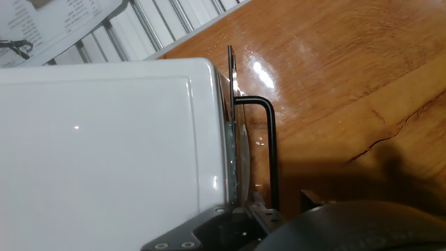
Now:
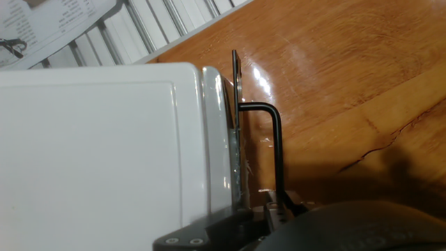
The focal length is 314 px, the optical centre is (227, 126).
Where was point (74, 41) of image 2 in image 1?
[80, 41]
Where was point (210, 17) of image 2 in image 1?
[215, 13]
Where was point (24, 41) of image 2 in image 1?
[30, 42]
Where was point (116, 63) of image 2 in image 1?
[123, 62]
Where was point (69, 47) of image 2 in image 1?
[75, 47]
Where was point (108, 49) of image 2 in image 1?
[114, 48]
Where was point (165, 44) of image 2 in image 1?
[171, 41]
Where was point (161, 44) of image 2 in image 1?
[167, 42]
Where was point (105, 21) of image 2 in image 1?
[111, 20]
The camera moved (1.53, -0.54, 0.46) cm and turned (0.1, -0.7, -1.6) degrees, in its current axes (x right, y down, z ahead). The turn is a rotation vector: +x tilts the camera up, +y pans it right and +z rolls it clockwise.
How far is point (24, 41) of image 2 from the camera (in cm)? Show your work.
Same point in image 1: (30, 42)
Lens distortion: small
With the camera's turn undone = (30, 42) rotated by (-0.1, 0.7, 1.6) degrees = (38, 38)
Shift in x = 38 − 24 = 14 px
Pixels from centre = 38 − 227 = -189 px
Depth = (focal length × move right − pixels from centre × move ahead) ÷ shift = (314 × 1.53 − (-189) × 0.46) ÷ 14 = (480.42 − (-86.94)) ÷ 14 = 567.36 ÷ 14 = 40.5 cm
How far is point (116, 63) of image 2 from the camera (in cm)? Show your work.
Same point in image 1: (123, 62)
Lens distortion: small
With the camera's turn undone = (123, 62) rotated by (-0.1, 0.7, 1.6) degrees = (129, 60)
Shift in x = 129 − 116 = 13 px
Pixels from centre = 129 − 227 = -98 px
Depth = (focal length × move right − pixels from centre × move ahead) ÷ shift = (314 × 1.53 − (-98) × 0.46) ÷ 13 = (480.42 − (-45.08)) ÷ 13 = 525.5 ÷ 13 = 40.4 cm
